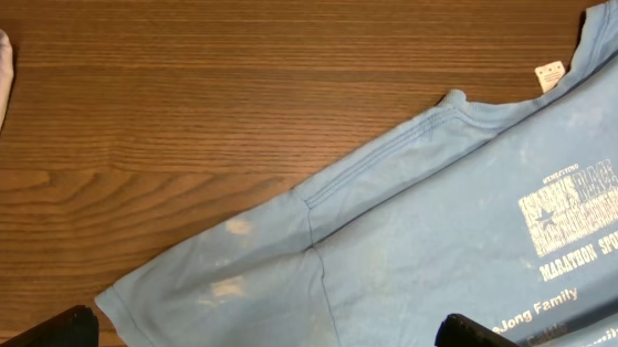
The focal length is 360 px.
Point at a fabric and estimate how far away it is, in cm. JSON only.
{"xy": [459, 221], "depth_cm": 29.0}
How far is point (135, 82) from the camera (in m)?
0.294
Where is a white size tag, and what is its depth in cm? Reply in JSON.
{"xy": [550, 72], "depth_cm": 31.0}
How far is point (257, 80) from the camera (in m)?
0.298
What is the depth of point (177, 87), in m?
0.295
